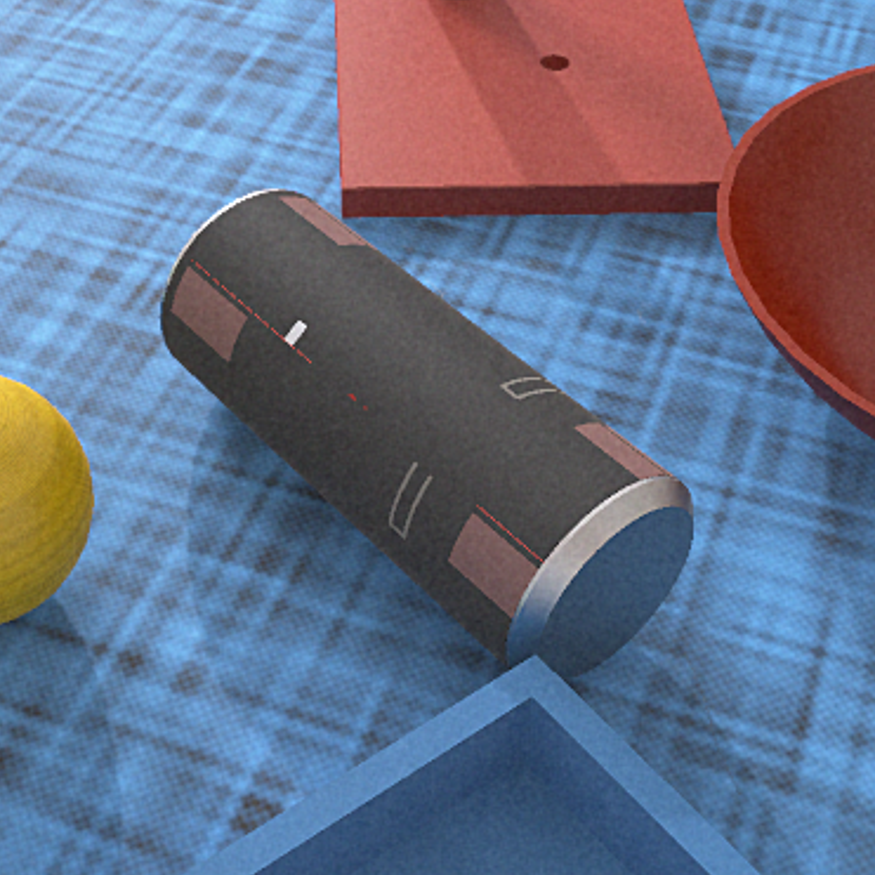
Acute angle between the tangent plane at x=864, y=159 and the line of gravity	44 degrees
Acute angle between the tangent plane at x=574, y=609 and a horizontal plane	90 degrees
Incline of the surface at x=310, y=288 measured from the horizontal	17 degrees
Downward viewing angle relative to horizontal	45 degrees
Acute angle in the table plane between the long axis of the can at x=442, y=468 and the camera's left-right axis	49 degrees
